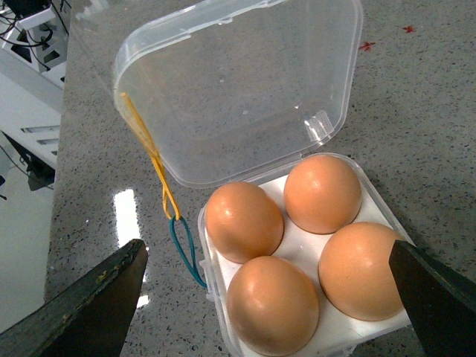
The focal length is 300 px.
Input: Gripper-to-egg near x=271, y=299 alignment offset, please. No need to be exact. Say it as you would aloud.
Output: one centimetre right / three centimetres down
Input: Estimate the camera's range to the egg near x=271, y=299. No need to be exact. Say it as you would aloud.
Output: twelve centimetres
